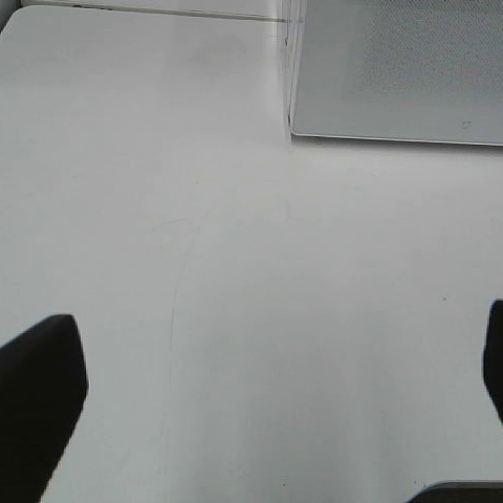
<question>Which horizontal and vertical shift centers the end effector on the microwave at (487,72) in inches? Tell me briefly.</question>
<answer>Go 7.5 inches right and 1.4 inches up.</answer>
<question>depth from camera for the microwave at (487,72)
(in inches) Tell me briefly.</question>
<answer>18.7 inches from the camera.</answer>
